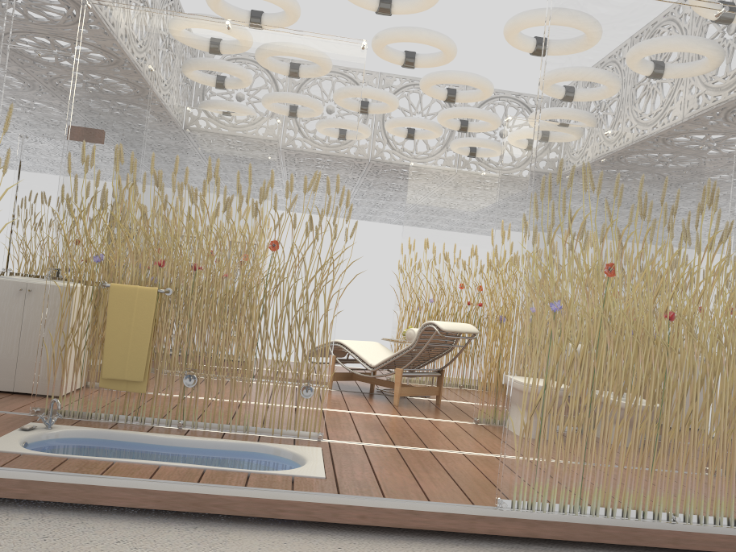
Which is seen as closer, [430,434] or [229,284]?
[229,284]

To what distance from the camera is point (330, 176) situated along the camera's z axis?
4609 mm

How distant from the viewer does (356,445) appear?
4572mm

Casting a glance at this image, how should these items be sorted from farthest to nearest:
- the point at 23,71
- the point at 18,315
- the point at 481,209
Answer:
1. the point at 481,209
2. the point at 23,71
3. the point at 18,315

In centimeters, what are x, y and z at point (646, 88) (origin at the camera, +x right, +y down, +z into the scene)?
(138, -93, 351)

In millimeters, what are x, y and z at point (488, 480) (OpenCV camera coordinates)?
(677, 1146, 3991)

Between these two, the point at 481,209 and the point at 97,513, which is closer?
the point at 97,513

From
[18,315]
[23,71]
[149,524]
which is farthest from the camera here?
[23,71]

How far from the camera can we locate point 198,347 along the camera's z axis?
14.8ft

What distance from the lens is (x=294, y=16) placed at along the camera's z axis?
5.43m

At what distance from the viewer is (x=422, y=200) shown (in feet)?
27.8

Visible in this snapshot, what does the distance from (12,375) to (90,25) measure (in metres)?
2.45

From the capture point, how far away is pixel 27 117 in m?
5.65

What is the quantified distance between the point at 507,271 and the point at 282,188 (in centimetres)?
228

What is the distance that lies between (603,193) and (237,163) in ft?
7.47

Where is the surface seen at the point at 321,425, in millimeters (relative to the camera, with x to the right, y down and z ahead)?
(-298, 957, 4567)

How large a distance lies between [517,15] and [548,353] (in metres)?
2.82

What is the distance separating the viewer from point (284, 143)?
4.59 metres

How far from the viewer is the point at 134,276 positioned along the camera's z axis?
4.48 meters

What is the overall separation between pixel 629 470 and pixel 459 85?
24.1 feet

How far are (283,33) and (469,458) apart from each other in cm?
297

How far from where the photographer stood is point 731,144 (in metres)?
3.55
